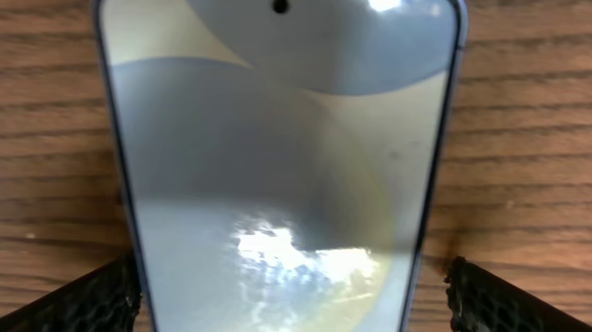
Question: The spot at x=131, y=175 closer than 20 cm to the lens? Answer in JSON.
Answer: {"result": true}

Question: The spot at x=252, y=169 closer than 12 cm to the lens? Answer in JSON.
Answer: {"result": true}

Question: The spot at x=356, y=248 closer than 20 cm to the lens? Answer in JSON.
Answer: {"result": true}

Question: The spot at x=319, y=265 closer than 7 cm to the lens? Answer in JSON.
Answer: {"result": false}

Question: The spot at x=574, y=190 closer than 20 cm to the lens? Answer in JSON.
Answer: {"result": true}

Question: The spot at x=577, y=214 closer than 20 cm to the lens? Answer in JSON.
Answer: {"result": true}

